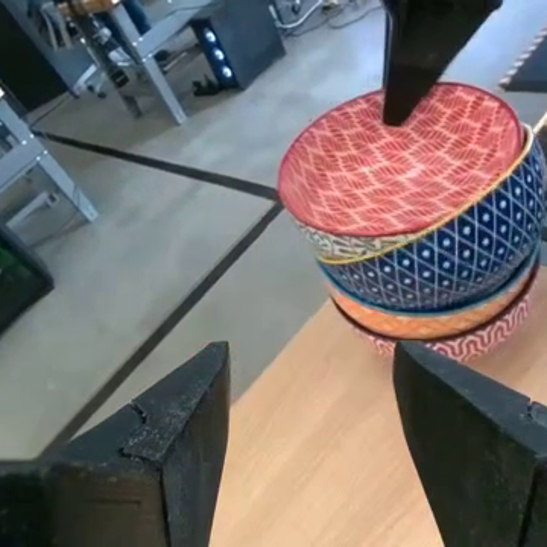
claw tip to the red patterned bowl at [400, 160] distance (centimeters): 18
